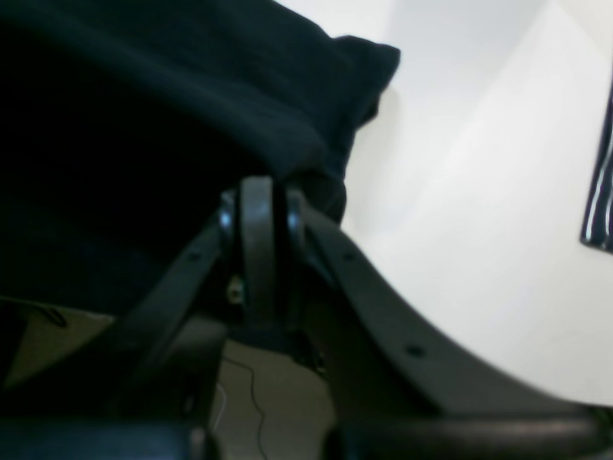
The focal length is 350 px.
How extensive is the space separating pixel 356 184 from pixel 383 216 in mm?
32

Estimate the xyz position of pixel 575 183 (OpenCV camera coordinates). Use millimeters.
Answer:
(249, -44, 349)

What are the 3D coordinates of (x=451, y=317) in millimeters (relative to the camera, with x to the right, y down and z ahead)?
(114, 70, 290)

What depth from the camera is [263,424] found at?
1002mm

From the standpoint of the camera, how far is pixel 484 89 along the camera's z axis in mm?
295

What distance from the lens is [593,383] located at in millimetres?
374

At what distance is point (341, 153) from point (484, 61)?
177 mm

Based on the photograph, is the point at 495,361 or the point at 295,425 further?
the point at 295,425

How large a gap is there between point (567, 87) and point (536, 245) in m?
0.148

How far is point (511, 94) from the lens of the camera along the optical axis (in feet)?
1.013

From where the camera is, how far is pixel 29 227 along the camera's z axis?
158mm

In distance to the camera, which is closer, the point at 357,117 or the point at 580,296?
the point at 357,117

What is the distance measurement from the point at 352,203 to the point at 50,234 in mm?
180

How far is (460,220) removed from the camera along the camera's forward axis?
0.289 metres

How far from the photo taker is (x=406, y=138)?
0.867 feet

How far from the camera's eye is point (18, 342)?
2.345 feet

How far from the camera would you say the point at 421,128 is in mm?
270

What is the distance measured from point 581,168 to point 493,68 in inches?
5.55

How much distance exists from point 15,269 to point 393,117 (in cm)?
24.9

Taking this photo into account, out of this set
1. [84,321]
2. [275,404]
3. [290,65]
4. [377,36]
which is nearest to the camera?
[290,65]

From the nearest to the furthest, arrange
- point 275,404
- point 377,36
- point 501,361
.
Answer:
point 377,36
point 501,361
point 275,404

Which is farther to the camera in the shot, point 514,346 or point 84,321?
point 84,321

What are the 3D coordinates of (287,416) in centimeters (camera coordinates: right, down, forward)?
(-6.0, 55.3, 103.2)
